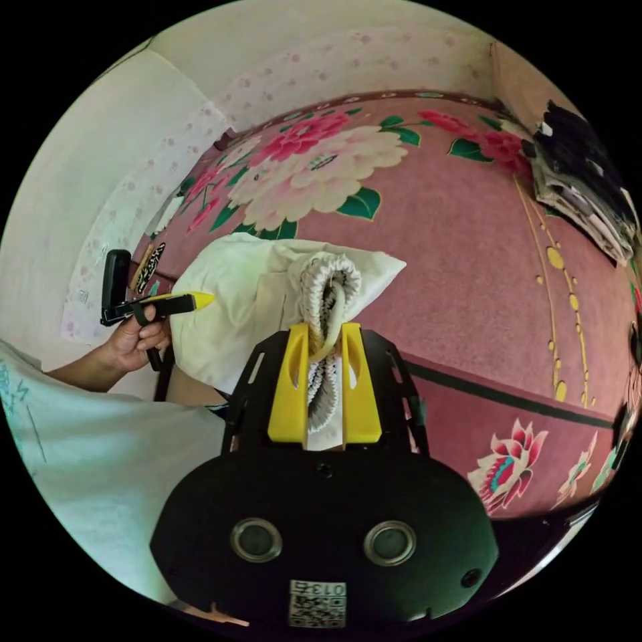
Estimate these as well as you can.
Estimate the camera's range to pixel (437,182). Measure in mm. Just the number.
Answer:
393
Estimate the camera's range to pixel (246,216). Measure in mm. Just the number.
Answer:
659
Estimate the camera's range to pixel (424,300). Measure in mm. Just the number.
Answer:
336
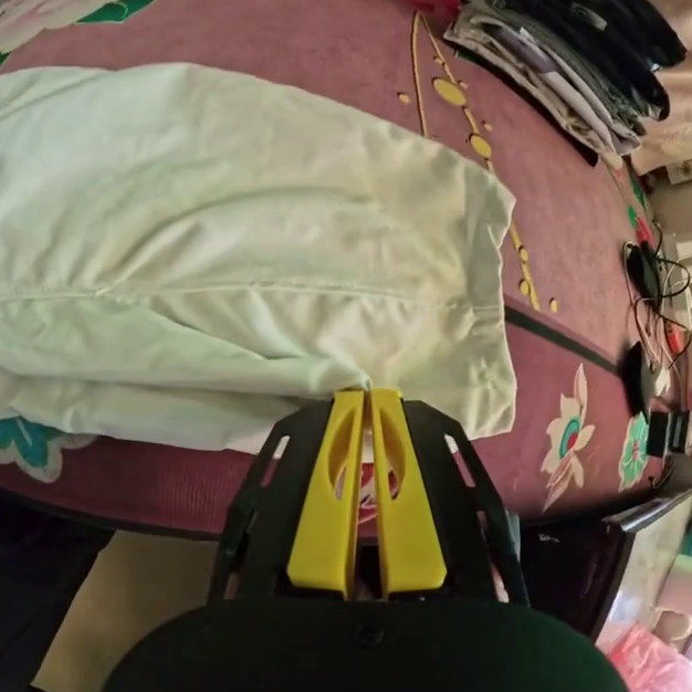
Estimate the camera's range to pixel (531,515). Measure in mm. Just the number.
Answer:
357
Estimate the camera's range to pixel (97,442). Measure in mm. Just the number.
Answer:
197
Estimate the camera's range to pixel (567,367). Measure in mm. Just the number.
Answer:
398
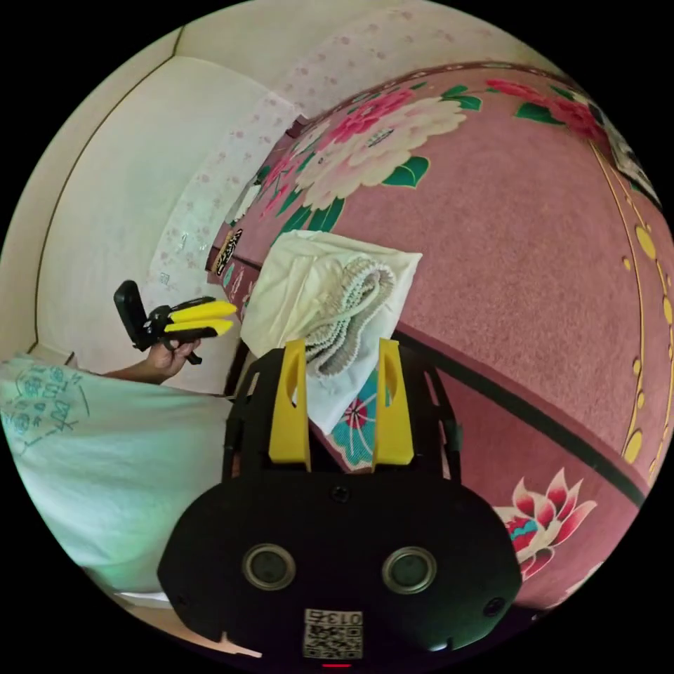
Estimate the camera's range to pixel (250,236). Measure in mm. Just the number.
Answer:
1121
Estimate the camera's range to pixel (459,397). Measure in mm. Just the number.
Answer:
224
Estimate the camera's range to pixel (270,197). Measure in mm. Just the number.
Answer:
1151
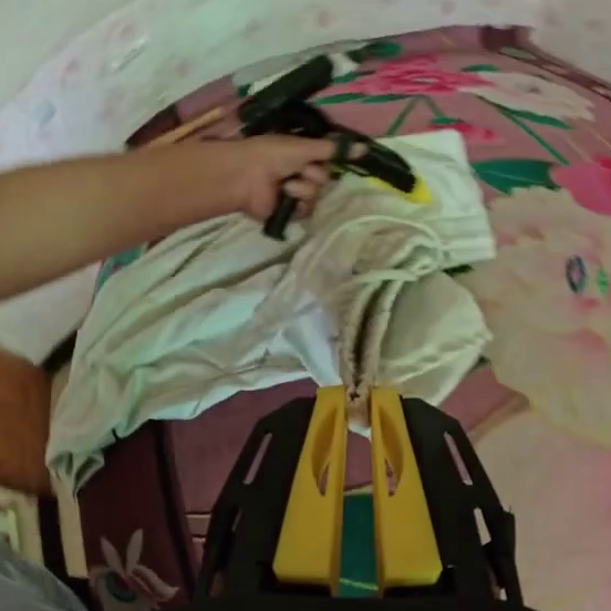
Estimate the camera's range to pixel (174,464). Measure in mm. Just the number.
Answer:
410
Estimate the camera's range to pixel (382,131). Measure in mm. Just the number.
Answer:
819
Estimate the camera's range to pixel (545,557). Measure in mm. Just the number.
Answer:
194
